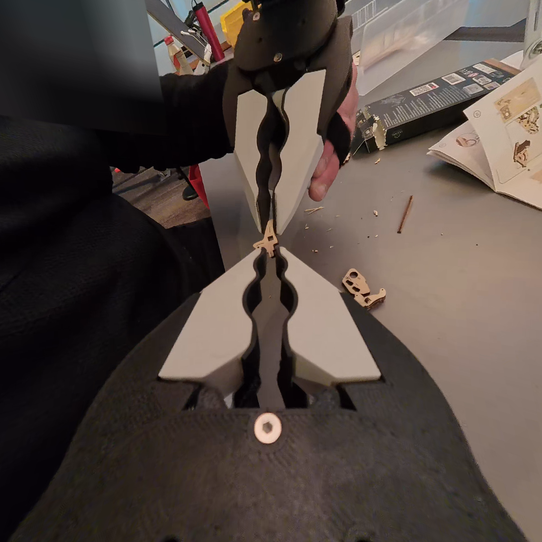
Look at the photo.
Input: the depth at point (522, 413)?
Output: approx. 14.1 cm
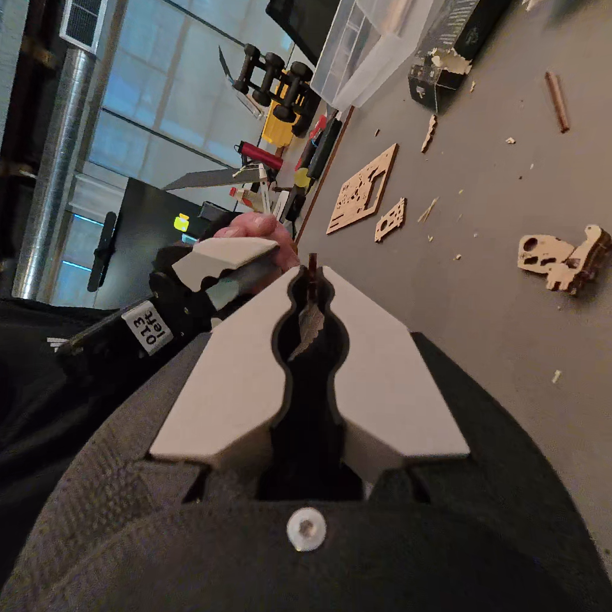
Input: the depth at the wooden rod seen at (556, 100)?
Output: approx. 19.3 cm
